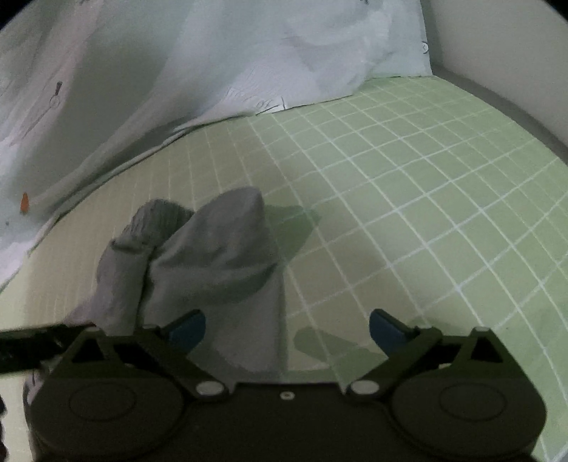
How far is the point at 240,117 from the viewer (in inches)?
17.06

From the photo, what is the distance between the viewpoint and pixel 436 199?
0.767ft

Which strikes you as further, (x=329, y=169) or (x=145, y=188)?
(x=145, y=188)

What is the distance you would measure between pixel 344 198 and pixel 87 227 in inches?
17.75

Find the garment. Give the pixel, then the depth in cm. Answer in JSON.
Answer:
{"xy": [212, 256], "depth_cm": 21.8}

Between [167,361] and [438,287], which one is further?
[438,287]

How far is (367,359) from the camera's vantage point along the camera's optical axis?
0.173 meters

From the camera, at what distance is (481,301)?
169mm

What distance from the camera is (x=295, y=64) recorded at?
0.367m

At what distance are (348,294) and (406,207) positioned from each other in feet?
0.348

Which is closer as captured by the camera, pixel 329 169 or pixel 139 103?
pixel 329 169

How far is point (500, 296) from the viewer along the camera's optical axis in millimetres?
165

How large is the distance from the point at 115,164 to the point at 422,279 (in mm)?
568

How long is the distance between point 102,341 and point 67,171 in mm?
559

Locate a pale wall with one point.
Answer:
(497, 43)

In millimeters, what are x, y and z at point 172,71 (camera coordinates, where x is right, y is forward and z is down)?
(-207, 356, -310)

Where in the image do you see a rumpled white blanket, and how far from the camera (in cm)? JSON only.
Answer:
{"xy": [177, 71], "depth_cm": 36.0}

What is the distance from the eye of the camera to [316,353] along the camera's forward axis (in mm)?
186

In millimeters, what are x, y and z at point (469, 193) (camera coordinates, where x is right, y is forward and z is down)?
(187, 228, -57)

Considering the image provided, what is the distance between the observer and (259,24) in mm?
325
